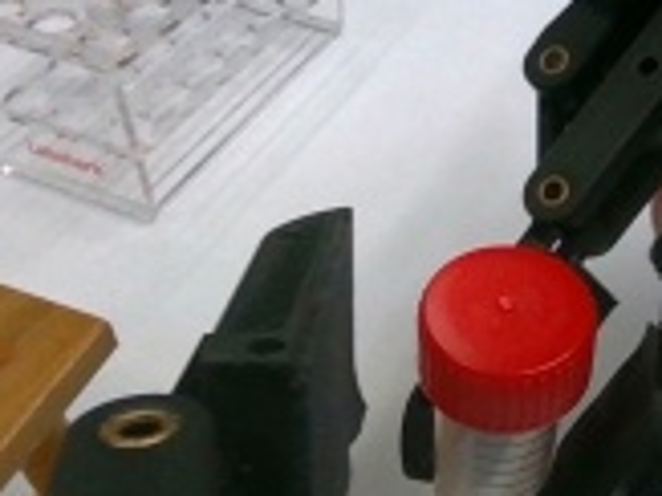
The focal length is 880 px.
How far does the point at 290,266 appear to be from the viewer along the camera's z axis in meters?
0.091

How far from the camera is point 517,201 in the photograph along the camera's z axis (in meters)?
0.346

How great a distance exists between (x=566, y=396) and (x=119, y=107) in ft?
0.800

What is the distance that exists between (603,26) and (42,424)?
13.6 centimetres

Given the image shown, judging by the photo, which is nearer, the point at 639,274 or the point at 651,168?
the point at 651,168

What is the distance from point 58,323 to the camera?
0.666ft

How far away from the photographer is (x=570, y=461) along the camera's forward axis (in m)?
0.116

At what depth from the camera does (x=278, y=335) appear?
78 mm

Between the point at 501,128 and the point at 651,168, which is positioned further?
the point at 501,128

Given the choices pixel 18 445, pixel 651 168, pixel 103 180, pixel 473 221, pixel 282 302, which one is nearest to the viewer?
pixel 282 302

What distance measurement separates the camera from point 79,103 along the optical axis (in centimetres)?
36.3

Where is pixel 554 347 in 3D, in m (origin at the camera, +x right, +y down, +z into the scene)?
(0.025, 0.011, 0.095)

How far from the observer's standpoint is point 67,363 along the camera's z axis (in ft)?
0.639

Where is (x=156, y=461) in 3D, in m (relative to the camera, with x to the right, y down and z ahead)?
(-0.013, 0.016, 0.068)

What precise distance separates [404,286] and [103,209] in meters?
0.126

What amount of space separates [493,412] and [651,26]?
0.222 feet

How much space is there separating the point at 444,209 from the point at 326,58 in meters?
0.120

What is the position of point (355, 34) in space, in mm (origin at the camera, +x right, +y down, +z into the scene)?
(13, -106, 443)

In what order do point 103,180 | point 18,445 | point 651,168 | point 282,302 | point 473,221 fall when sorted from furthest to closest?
point 103,180, point 473,221, point 18,445, point 651,168, point 282,302

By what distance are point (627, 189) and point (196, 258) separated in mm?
225

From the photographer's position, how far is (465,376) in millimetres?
96

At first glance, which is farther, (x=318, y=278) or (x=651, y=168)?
(x=651, y=168)

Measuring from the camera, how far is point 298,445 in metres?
0.077
